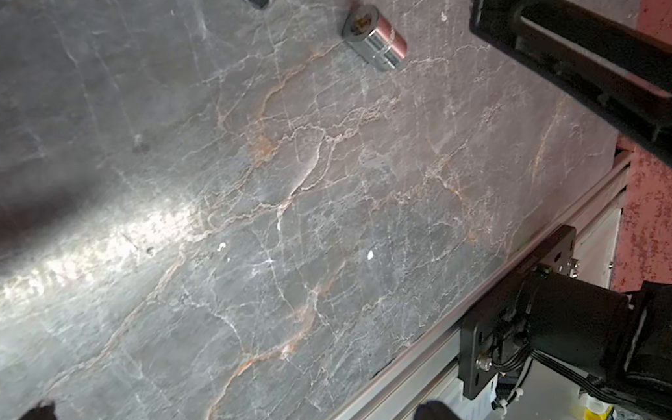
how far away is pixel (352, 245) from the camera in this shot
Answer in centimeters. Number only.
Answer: 23.2
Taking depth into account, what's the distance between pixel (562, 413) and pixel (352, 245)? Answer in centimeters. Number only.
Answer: 55.8
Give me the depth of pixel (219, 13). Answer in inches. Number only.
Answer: 5.6
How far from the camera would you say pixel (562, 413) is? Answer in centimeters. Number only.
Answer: 66.4
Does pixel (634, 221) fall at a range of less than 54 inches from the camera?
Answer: yes
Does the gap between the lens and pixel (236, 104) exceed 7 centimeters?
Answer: yes
